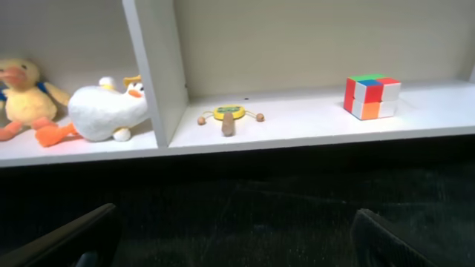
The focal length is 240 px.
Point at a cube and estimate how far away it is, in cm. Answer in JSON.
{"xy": [372, 93], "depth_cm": 32.2}
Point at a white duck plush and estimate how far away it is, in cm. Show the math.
Pixel: (107, 111)
Endpoints: (89, 86), (93, 141)
Apparent span = sqrt((93 - 89)^2 + (141 - 86)^2) = 55 px
True span: about 7.5 cm
Distance = focal length * true span / apparent span = 240 * 7.5 / 55 = 32.7 cm
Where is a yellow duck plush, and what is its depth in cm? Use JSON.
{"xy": [25, 100], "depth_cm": 37.9}
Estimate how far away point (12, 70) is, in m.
0.368
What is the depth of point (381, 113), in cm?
33.9
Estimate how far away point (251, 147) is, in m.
0.315
